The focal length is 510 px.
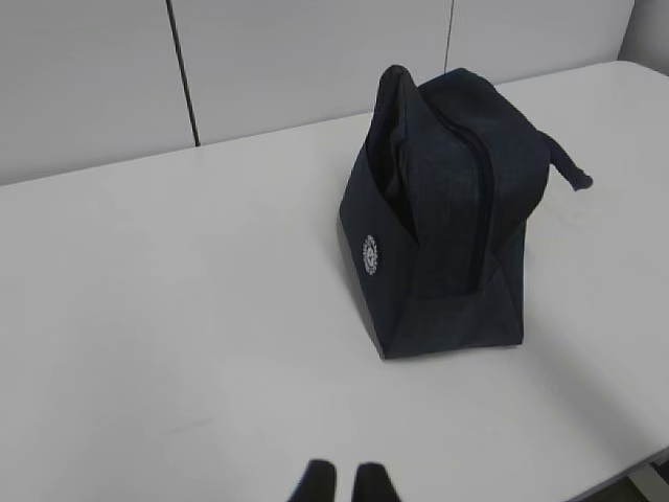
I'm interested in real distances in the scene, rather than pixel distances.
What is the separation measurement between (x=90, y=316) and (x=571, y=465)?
38.8cm

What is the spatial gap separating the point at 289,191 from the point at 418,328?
24.6cm

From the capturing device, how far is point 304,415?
37.0 cm

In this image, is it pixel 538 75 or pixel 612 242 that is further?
pixel 538 75

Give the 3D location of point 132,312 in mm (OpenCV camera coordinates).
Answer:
(-175, 67, 448)

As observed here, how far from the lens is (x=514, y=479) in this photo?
0.332 meters

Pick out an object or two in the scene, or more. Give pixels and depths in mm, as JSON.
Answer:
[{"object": "lunch bag", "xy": [450, 220], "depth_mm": 334}]

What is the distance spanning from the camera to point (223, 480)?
339mm

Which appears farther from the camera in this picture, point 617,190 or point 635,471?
point 617,190

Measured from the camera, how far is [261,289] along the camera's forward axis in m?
0.460

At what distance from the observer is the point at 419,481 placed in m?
0.333

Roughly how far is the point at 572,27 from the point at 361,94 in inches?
13.37

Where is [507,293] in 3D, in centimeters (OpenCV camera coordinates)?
(12.7, 4.4, 38.0)

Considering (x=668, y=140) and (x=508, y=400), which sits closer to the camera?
(x=508, y=400)

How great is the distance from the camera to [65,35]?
1.719 feet

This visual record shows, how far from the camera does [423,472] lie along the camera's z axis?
33.8cm

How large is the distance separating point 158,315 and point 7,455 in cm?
14.1

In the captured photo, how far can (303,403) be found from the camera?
37.7 centimetres
